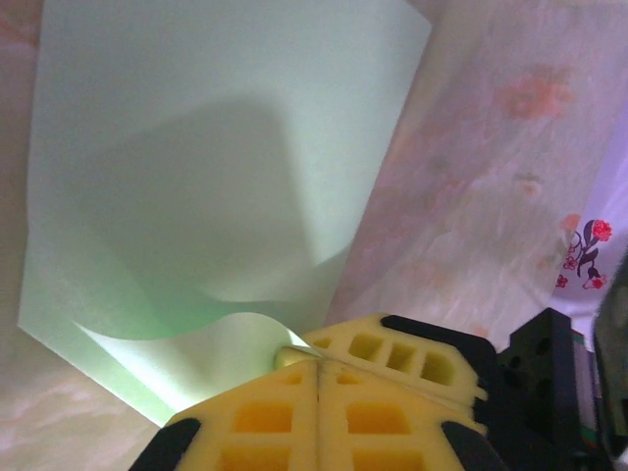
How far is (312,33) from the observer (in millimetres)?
106

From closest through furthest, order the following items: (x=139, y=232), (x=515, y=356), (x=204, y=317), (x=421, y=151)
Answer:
1. (x=139, y=232)
2. (x=204, y=317)
3. (x=515, y=356)
4. (x=421, y=151)

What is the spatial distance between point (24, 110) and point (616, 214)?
0.672 metres

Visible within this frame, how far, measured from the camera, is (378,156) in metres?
0.146

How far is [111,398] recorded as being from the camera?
0.098 metres

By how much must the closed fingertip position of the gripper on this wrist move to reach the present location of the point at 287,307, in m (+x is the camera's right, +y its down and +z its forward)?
(-0.011, -0.004, 0.041)

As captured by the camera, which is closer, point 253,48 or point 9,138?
point 9,138

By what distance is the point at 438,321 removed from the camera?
248 millimetres

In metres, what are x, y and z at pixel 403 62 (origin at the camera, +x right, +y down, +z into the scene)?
(0.033, -0.063, 0.139)

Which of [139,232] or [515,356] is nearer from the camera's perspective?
[139,232]

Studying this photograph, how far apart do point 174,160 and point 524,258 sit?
0.362m

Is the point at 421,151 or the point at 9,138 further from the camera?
the point at 421,151

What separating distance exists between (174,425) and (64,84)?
0.064 metres

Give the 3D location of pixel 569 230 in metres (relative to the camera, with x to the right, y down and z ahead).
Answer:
(0.326, -0.007, 0.487)

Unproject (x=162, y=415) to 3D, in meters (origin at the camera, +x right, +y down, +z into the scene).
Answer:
(-0.044, 0.052, 0.111)

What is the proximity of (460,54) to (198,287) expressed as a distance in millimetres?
146

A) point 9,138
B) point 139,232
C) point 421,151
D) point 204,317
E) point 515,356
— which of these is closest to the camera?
point 9,138

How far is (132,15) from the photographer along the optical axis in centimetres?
7.5

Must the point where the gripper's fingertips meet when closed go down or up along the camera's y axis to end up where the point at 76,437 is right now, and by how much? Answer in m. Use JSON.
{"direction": "down", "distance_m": 0.020}

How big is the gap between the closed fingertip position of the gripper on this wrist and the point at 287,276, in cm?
4.0

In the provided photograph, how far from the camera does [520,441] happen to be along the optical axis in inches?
4.12

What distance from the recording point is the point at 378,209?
0.158 metres

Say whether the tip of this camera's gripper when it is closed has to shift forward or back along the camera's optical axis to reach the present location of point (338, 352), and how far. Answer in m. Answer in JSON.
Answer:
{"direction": "forward", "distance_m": 0.029}

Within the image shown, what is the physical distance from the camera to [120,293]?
91mm

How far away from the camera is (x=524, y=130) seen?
25.4cm

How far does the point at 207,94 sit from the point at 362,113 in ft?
0.195

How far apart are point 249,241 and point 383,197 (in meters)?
0.066
